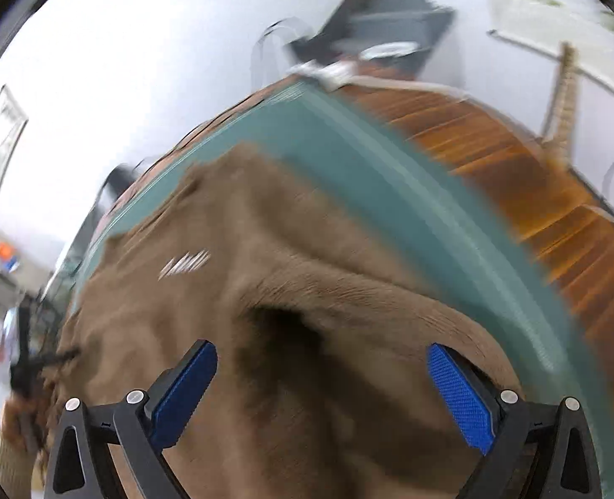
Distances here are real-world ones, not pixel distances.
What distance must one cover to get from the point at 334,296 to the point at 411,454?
3.71 inches

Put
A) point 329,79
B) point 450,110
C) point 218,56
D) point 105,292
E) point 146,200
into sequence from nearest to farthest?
point 450,110, point 105,292, point 329,79, point 146,200, point 218,56

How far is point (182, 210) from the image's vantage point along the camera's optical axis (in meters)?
0.311

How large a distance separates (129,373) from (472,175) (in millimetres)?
374

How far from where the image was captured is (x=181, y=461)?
0.124m

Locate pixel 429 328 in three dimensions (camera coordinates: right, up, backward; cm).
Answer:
(5.3, -3.4, -10.1)

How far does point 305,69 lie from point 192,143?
0.324 m

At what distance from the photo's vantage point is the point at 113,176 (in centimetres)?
172.8

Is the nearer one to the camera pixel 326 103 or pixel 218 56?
pixel 326 103

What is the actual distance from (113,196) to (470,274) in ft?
8.652

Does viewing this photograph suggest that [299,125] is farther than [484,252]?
Yes

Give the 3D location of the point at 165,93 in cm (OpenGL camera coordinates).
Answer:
(-108.5, 119.7, -150.0)

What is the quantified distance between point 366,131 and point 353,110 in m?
0.072

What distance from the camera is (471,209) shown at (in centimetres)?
16.5

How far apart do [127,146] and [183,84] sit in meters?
0.693

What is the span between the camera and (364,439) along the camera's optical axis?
10.7 cm

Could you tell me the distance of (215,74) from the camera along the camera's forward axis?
1525 mm

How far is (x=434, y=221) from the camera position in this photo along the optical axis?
0.173 meters

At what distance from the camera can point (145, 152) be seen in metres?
1.766

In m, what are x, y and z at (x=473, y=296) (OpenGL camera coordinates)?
(0.100, -0.027, -0.132)

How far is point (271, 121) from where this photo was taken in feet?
1.336

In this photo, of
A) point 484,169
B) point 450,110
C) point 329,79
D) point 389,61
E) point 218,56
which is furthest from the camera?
point 218,56

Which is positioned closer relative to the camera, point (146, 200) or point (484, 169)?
point (484, 169)
